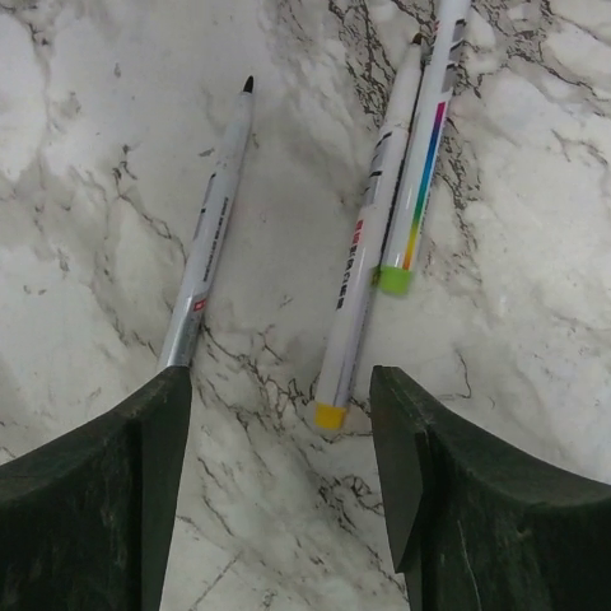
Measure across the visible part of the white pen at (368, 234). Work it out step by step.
Real size ~ 13.2 cm
Endpoints: (325, 426), (412, 40)
Size in pixels = sqrt((412 - 325)**2 + (426 - 40)**2) = 396 px
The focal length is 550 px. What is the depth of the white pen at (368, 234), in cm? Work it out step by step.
Distance = focal length * real size / size in pixels = 550 * 13.2 / 396 = 18.3 cm
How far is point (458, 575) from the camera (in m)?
0.072
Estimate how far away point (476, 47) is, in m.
0.181
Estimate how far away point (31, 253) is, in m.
0.227
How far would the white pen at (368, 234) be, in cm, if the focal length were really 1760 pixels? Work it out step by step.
Distance = focal length * real size / size in pixels = 1760 * 13.2 / 396 = 58.7 cm
